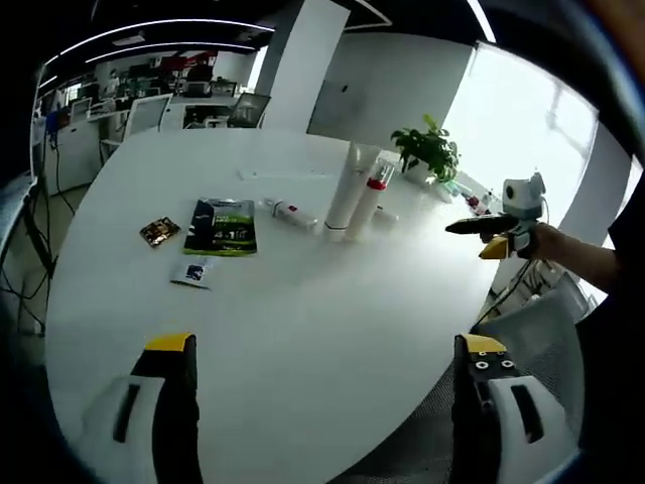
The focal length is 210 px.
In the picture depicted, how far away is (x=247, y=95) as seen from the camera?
1.755m

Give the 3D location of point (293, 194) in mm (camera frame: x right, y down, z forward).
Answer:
(-78, -113, 495)

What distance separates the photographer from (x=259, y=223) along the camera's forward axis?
0.374 metres

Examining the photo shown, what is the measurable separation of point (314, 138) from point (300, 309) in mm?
1045

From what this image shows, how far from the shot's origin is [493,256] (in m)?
0.211

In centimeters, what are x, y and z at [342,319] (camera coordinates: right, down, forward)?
(2.1, 10.3, 27.1)

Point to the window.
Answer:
(524,111)

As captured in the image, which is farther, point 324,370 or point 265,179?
point 265,179

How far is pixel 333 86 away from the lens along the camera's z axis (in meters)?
2.951

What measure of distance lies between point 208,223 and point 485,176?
2.556 meters

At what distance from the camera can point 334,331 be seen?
0.253 meters

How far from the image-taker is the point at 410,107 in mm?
2222

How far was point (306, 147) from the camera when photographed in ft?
2.873

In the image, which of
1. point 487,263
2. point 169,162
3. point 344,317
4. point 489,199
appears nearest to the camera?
point 344,317

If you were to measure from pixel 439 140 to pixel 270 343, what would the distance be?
3.597 ft

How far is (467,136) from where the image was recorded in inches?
72.40

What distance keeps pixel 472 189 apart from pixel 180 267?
2.516 meters

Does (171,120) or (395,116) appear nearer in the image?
(171,120)
